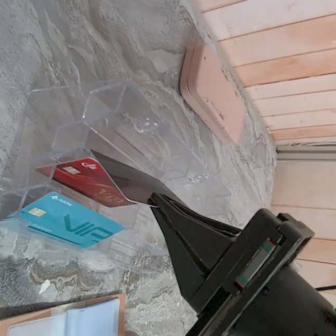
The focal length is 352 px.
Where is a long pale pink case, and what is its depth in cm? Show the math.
Location: (211, 94)
Opposite edges: (184, 50), (239, 142)
Size in the image = sqrt((239 - 184)**2 + (142 - 50)**2) = 107 px
True size ~ 15.9 cm
Distance = focal length * true size / size in the image = 352 * 15.9 / 107 = 52.3 cm
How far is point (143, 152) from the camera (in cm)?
39.8
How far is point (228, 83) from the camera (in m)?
0.52
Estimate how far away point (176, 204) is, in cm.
22.7
